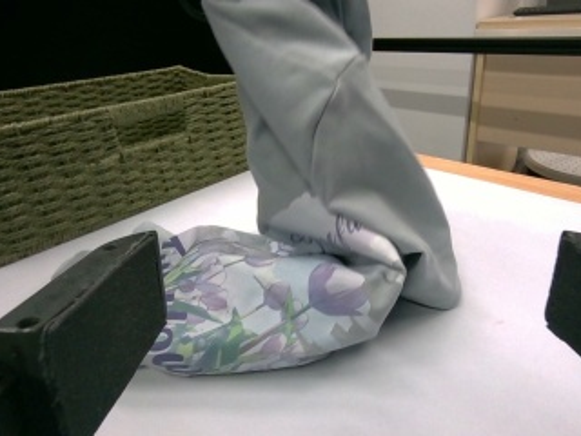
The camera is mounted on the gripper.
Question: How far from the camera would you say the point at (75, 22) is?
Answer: ~47.0 in

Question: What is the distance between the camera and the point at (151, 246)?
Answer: ~3.5 in

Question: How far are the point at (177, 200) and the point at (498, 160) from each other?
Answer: ~64.3 in

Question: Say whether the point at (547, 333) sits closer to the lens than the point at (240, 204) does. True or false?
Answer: true

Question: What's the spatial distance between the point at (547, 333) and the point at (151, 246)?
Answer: ~9.9 in

